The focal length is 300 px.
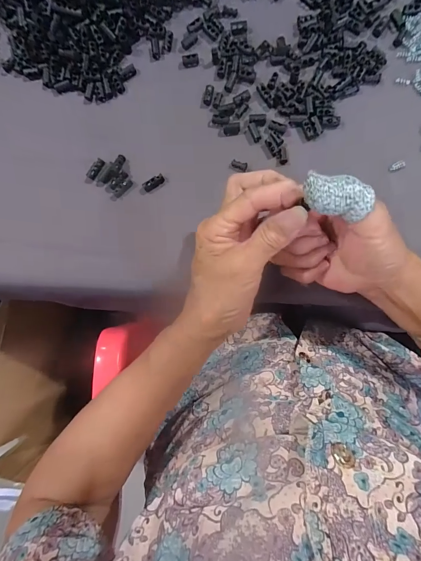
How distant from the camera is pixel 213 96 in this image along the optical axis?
32.5cm

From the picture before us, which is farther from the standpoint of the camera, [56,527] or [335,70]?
[335,70]

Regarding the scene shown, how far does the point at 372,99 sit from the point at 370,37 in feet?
0.218

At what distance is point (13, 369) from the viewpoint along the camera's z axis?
1.917ft

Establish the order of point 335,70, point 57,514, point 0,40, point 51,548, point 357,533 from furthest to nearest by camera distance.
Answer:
1. point 0,40
2. point 335,70
3. point 57,514
4. point 51,548
5. point 357,533

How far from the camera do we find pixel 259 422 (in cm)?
23.4

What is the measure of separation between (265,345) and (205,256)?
152 millimetres

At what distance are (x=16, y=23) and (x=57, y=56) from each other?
6.3cm

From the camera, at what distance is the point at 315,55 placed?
0.319 m

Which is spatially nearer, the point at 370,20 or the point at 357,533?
the point at 357,533

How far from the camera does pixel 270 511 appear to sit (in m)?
0.166

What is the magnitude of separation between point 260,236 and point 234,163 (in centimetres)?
14.8

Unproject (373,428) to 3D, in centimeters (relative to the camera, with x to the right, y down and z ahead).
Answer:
(11.8, 10.8, 21.8)

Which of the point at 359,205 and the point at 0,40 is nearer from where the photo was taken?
the point at 359,205

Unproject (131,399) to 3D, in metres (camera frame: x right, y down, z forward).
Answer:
(-0.065, 0.098, 0.247)

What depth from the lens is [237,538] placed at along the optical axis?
0.156m

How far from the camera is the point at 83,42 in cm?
32.8

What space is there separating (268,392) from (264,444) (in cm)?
8.3

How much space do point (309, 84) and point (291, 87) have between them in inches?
0.75

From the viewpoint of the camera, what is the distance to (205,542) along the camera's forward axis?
0.162 metres

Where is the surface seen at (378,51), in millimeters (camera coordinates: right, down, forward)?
(175, -238, 311)

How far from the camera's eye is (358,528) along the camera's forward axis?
16.6 centimetres

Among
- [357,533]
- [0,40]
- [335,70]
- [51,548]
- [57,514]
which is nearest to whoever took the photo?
[357,533]
